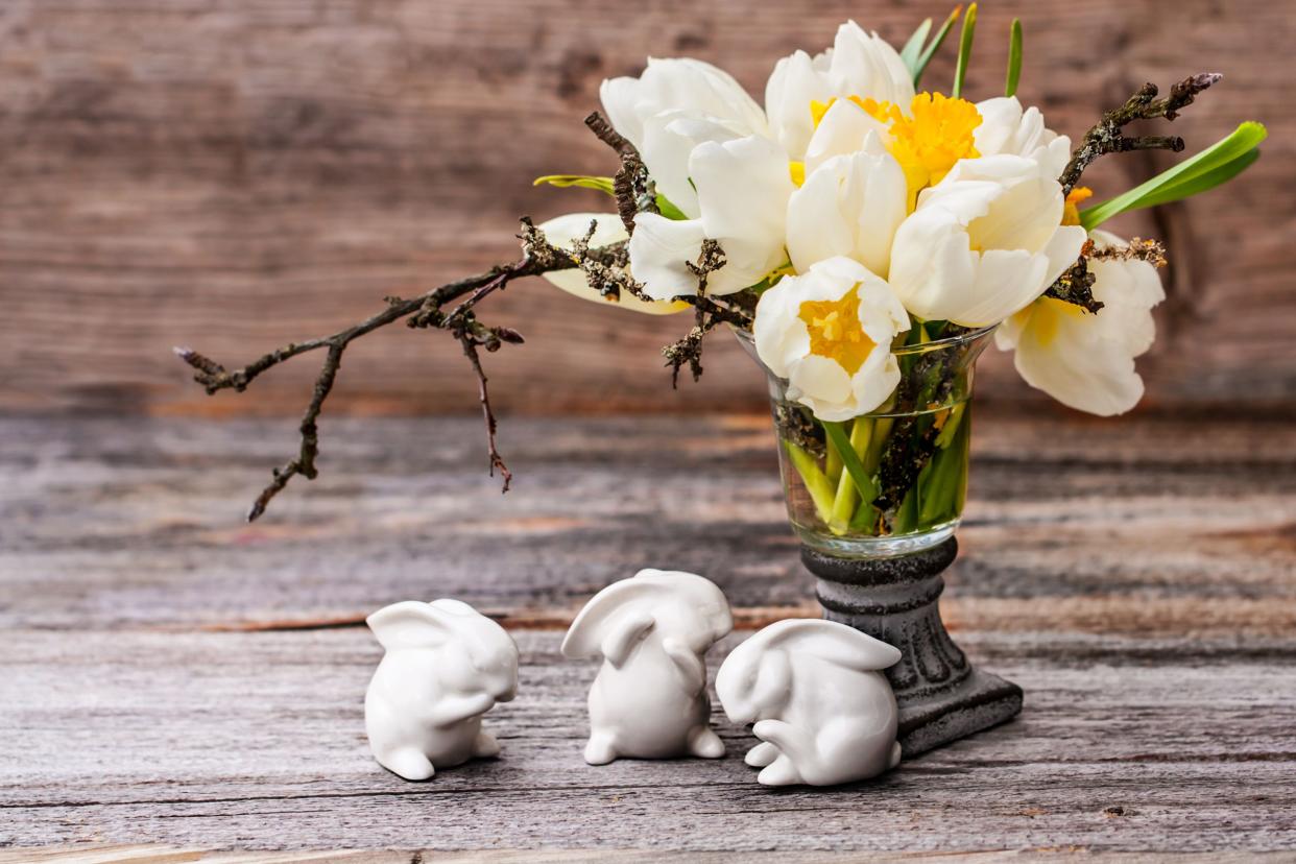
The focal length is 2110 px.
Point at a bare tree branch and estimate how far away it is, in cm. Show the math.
Location: (412, 316)
Edge pixels: (210, 394), (622, 246)
Size in the image = sqrt((622 - 210)^2 + (394 - 246)^2) = 438 px
Real size ≈ 11.9 cm
Depth = focal length * real size / size in the image = 2110 * 11.9 / 438 = 57.3 cm
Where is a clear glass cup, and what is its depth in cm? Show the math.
Location: (883, 456)
Edge pixels: (799, 536), (991, 332)
Size in the image = sqrt((991 - 799)^2 + (536 - 332)^2) = 280 px
Real size ≈ 7.9 cm
Depth = focal length * real size / size in the image = 2110 * 7.9 / 280 = 59.5 cm
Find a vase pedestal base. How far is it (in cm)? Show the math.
Location: (917, 639)
Edge pixels: (809, 548), (975, 733)
Size in the image = sqrt((975 - 809)^2 + (733 - 548)^2) = 249 px
Real size ≈ 7.1 cm
Depth = focal length * real size / size in the image = 2110 * 7.1 / 249 = 60.2 cm
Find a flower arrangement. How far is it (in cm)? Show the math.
Location: (846, 261)
Edge pixels: (186, 354), (1251, 160)
Size in the image = sqrt((1251 - 186)^2 + (354 - 160)^2) = 1083 px
Real size ≈ 28.9 cm
Depth = focal length * real size / size in the image = 2110 * 28.9 / 1083 = 56.3 cm
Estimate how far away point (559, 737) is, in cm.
62.0
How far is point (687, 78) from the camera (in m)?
0.57
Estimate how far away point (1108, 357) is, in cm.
59.2
